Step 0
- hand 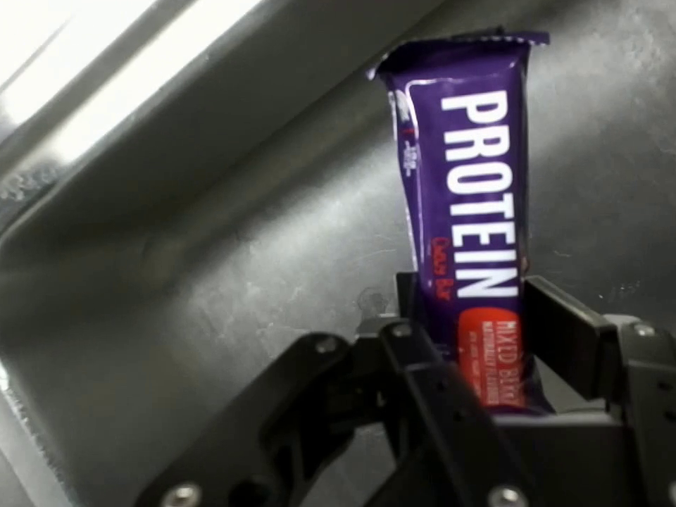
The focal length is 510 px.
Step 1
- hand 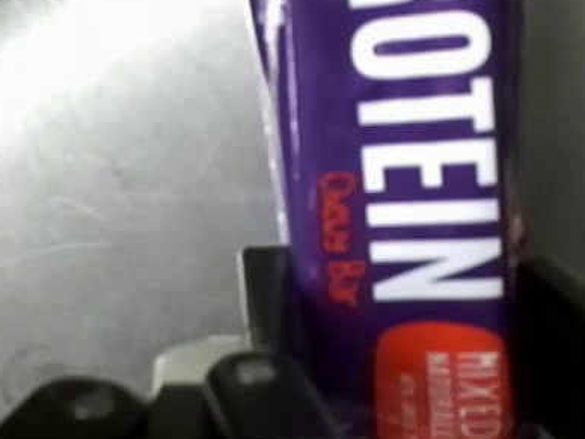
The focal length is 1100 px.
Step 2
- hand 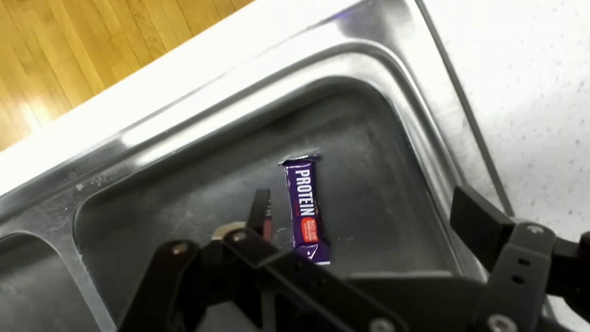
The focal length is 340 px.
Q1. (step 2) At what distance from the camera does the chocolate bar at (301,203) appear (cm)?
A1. 43.3

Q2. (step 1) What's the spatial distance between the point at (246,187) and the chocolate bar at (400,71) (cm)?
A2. 8.3

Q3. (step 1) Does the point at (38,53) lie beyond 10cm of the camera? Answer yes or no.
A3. yes

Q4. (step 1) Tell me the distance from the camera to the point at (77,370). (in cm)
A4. 23.2

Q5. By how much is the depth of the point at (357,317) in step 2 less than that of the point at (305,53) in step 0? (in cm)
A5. 14.8

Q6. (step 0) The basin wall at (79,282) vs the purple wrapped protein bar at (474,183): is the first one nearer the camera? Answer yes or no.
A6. no

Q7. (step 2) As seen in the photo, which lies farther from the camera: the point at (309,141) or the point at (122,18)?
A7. point at (122,18)

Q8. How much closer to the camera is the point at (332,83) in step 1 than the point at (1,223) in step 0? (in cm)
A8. 9.2

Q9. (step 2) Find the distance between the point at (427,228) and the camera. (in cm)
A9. 40.6

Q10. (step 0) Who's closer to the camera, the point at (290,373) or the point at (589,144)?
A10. point at (290,373)

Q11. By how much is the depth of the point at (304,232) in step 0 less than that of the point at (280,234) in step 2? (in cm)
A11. 13.0

